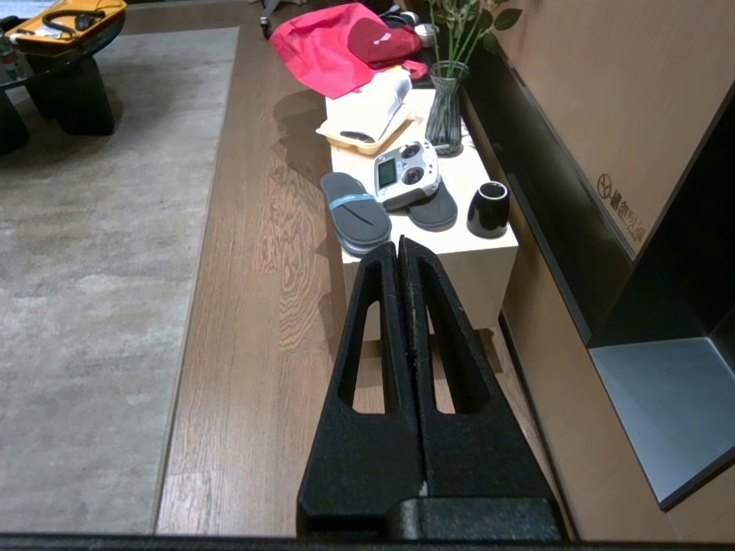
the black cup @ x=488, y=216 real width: 9 cm
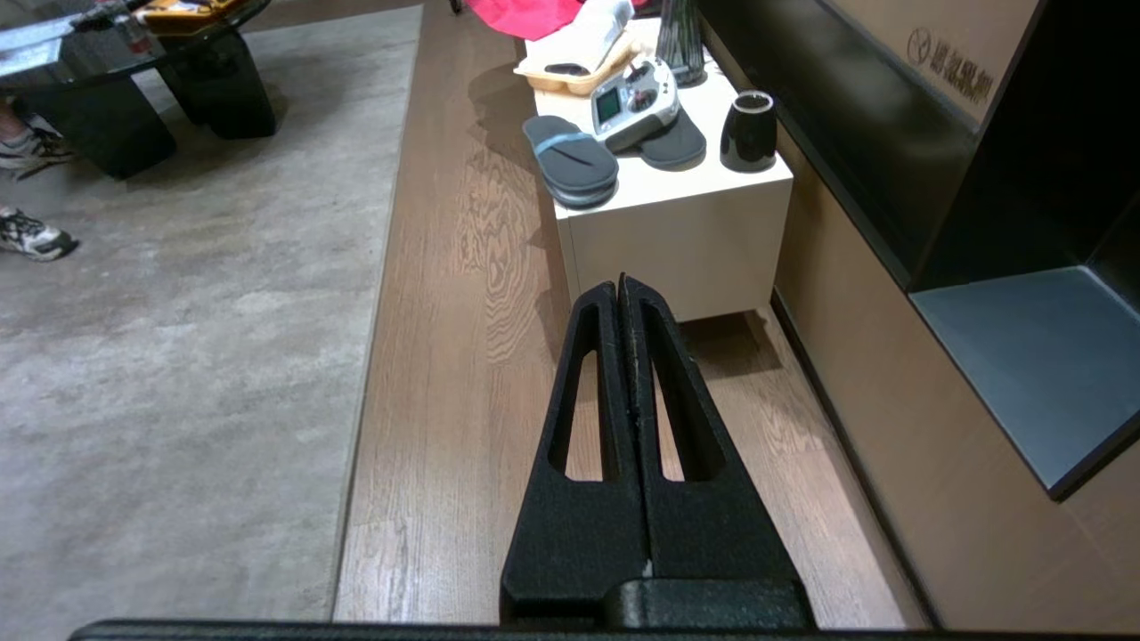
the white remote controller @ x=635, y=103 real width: 15 cm
